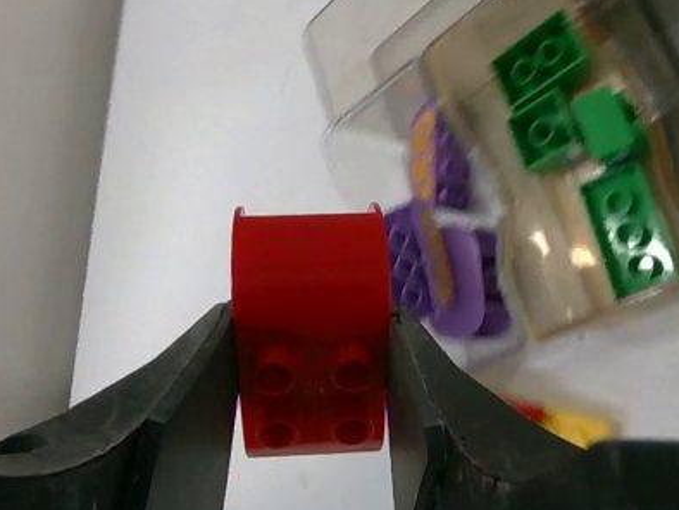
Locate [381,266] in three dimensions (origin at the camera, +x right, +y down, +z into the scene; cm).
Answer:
(0.8, 0.2, 13.6)

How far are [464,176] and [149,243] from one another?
1.229 ft

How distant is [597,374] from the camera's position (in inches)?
13.21

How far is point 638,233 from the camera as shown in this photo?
1.034ft

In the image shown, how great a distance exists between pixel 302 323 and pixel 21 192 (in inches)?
28.08

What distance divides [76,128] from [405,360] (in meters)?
0.762

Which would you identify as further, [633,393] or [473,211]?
[473,211]

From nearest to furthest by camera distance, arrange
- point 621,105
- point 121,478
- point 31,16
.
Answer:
point 121,478, point 621,105, point 31,16

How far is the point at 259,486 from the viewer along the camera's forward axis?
0.515 metres

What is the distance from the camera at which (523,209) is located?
0.338 metres

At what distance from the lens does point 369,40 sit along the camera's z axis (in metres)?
0.446

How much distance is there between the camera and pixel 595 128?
1.013 feet

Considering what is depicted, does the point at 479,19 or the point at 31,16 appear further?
the point at 31,16

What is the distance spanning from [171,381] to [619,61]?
26.1 cm

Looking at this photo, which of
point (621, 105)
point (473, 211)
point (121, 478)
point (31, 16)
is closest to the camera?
point (121, 478)

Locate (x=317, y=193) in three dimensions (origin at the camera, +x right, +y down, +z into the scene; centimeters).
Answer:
(-1.6, -4.5, 49.2)

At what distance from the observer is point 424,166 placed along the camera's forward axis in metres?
0.380

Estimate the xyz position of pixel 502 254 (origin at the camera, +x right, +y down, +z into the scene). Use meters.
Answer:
(0.075, -0.001, 0.311)

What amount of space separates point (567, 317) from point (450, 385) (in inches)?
8.62

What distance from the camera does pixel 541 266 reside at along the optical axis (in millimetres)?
320

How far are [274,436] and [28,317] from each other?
0.718 m

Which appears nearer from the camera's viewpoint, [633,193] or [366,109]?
[633,193]

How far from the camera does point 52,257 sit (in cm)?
78.5
